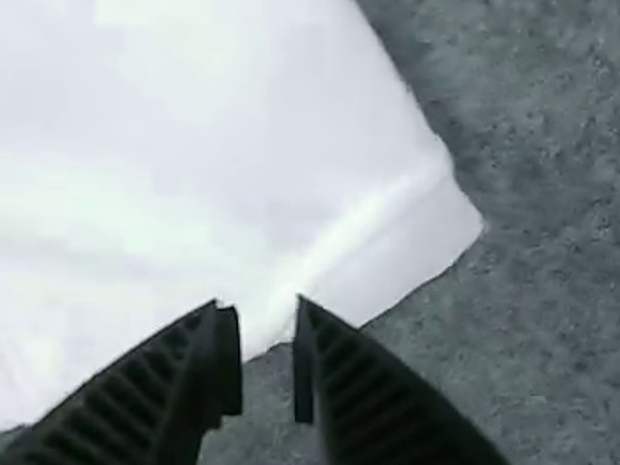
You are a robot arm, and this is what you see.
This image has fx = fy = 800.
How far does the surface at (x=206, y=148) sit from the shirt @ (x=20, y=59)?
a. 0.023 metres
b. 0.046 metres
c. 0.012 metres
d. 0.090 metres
b
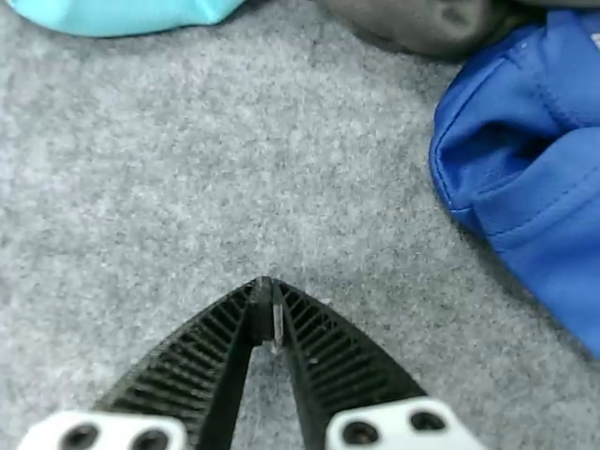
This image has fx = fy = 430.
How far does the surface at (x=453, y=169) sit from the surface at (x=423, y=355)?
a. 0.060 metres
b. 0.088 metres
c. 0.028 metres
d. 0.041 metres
a
